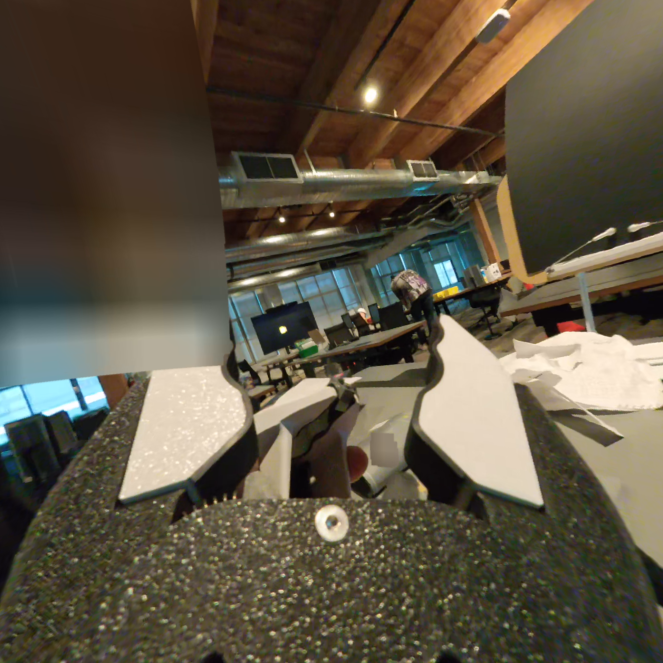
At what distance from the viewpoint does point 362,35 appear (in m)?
2.260

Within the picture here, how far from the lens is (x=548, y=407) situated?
0.354 meters

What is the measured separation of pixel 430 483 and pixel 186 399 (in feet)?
0.226

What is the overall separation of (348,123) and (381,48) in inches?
38.78

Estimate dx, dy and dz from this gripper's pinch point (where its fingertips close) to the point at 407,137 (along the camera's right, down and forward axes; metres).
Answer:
(1.229, -3.125, 4.345)

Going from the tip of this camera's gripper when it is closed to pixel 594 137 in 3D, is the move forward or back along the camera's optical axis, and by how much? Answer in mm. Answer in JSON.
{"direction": "forward", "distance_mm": 295}

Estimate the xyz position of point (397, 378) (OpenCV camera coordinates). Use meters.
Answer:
(0.188, 0.134, 0.794)

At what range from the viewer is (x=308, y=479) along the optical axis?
17.8cm

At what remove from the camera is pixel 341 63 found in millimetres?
2476

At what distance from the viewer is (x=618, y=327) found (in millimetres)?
2627

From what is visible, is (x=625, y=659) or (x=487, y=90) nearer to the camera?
(x=625, y=659)

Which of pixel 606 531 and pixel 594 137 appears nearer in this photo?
pixel 606 531

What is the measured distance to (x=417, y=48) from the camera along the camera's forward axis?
299.2 cm

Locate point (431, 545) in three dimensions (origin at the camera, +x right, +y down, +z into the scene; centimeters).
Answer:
(1.7, 3.6, 4.7)

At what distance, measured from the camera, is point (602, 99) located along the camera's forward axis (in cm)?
43.4

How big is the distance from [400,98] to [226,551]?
14.723ft

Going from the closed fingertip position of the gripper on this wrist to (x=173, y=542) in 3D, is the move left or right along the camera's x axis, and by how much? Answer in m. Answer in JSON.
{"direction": "left", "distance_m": 0.026}

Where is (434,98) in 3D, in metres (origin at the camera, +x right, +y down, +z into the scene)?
(1.433, -3.243, 3.879)

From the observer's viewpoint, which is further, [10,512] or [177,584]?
[10,512]

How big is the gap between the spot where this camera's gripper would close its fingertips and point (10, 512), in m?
0.282

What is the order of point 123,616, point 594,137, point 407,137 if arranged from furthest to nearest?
point 407,137 > point 594,137 > point 123,616

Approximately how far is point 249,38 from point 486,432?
339.9 centimetres

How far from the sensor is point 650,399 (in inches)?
11.85

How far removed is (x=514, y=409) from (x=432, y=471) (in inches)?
1.20

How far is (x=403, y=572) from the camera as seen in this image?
0.145 ft

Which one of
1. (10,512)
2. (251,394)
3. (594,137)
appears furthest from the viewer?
(251,394)

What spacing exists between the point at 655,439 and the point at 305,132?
368.8cm
